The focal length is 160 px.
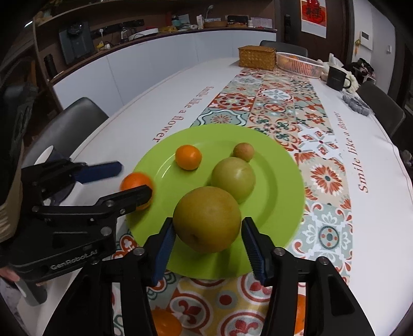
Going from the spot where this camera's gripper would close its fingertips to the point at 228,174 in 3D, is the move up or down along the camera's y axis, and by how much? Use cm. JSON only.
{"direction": "up", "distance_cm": 4.0}

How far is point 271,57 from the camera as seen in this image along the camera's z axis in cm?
49.3

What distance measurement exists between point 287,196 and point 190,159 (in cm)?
12.3

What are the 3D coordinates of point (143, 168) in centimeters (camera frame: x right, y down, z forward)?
(-9.0, -1.3, 20.6)

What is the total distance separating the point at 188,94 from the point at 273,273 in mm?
445

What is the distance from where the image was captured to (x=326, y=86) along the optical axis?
1.477 feet

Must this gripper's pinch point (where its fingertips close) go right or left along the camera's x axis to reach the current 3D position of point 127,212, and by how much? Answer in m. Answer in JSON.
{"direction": "left", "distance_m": 0.065}

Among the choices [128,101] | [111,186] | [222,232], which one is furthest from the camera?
[128,101]

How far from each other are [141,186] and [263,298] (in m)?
0.154

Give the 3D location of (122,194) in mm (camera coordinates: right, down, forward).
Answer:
(-67, 13, 110)

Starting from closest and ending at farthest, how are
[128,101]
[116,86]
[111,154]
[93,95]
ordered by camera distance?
[111,154] → [93,95] → [116,86] → [128,101]

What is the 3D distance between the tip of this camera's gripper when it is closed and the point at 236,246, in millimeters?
38

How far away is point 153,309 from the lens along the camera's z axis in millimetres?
112

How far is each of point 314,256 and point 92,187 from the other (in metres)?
0.335

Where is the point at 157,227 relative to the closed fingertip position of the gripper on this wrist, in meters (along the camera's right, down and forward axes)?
(-0.056, 0.017, 0.030)

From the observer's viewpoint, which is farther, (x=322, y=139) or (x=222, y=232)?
(x=322, y=139)

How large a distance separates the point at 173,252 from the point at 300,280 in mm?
114

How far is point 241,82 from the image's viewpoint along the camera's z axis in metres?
0.433

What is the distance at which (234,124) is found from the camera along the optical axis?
0.281 metres

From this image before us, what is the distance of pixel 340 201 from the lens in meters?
0.161

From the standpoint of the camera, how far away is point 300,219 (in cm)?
13.8

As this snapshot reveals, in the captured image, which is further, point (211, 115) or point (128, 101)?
point (128, 101)

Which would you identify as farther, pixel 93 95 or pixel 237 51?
pixel 237 51

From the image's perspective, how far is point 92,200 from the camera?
0.205m

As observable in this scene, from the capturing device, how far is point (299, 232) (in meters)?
0.149

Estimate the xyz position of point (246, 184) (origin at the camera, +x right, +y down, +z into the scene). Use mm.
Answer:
(37, 6, 154)
